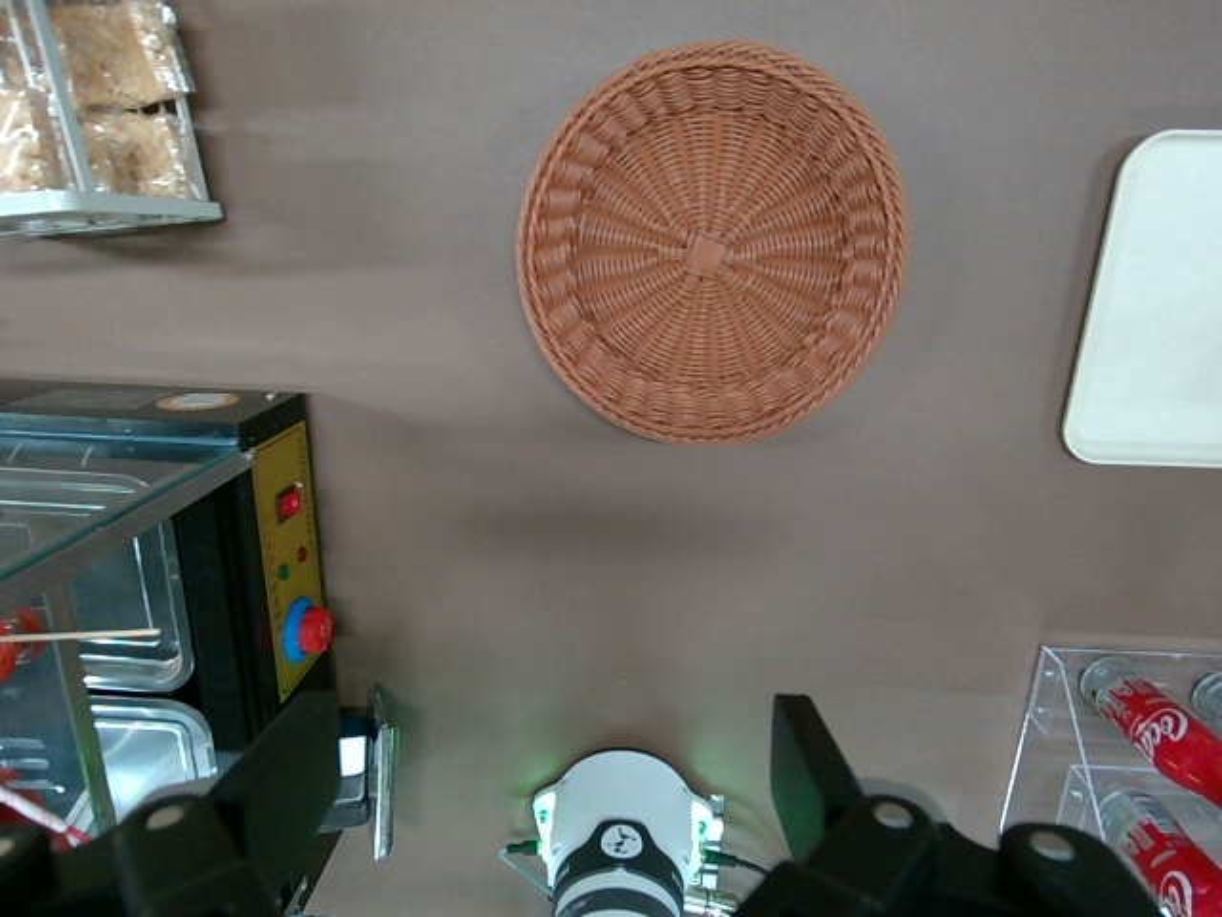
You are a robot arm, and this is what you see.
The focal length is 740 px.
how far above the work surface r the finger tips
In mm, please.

502

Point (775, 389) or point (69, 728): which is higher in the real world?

point (69, 728)

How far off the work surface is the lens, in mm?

640

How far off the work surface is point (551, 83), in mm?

0

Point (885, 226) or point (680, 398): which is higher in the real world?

point (885, 226)

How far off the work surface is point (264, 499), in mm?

100

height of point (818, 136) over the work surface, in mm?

33

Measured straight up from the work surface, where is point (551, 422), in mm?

0

